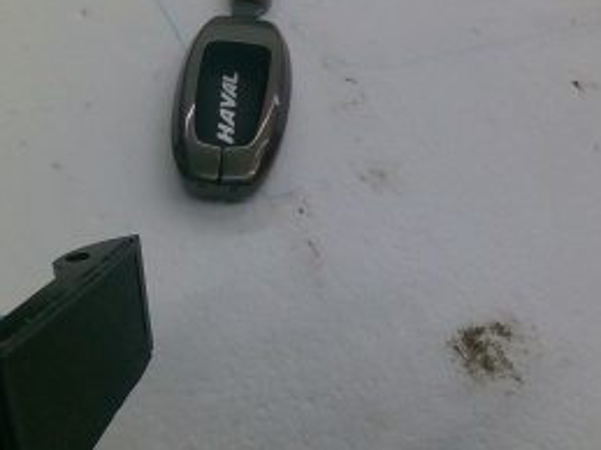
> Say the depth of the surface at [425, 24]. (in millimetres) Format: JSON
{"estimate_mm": 253}
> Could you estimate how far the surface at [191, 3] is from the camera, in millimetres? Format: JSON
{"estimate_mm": 241}
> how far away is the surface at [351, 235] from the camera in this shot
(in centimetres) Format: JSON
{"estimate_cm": 17.3}
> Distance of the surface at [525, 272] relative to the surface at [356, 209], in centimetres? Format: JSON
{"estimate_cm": 6.4}
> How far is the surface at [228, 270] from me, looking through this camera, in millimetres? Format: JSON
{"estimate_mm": 162}
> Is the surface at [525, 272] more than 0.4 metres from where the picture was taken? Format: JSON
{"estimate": false}
